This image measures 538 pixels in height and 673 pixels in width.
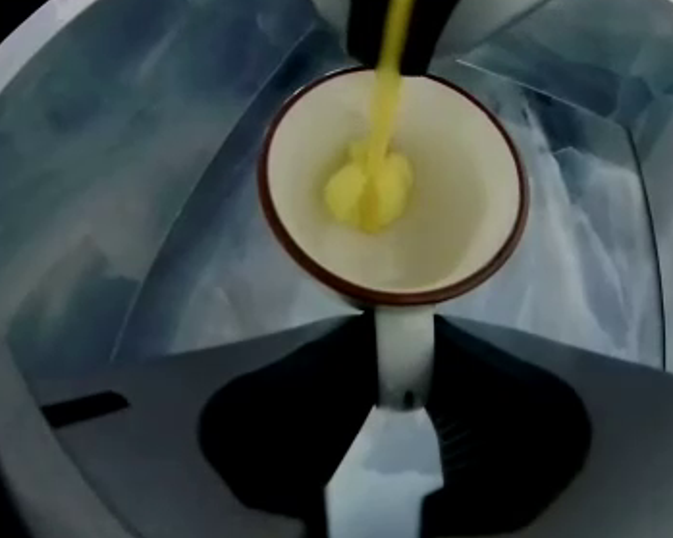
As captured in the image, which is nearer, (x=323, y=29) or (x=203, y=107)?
(x=203, y=107)

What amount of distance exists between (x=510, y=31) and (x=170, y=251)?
0.973 feet

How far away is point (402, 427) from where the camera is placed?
14.9cm

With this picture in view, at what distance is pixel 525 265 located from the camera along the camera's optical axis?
16.3 centimetres

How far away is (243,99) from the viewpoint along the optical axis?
0.610 ft

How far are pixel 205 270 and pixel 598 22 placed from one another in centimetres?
32.9

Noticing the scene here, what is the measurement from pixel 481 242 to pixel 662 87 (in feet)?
0.889

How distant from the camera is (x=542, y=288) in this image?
0.159 m

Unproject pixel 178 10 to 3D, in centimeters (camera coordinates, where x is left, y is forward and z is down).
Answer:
(8.4, 9.9, -11.3)

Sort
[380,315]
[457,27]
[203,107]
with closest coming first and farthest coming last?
[457,27]
[380,315]
[203,107]

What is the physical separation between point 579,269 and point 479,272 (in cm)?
14.3

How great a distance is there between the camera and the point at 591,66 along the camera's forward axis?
0.471ft

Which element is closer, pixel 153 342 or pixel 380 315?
pixel 380 315

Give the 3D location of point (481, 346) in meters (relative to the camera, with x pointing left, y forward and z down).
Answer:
(-0.038, 0.074, 0.023)

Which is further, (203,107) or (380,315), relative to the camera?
(203,107)

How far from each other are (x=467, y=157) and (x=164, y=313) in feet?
0.573

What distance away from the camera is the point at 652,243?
15.4 centimetres

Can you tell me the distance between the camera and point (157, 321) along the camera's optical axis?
0.165 m

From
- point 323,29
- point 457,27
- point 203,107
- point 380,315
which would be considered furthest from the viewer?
point 323,29

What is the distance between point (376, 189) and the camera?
0.095 metres

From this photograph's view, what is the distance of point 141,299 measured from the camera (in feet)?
0.551

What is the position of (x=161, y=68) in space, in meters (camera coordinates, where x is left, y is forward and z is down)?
(0.090, 0.112, -0.088)

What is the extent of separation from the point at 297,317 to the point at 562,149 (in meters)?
0.237
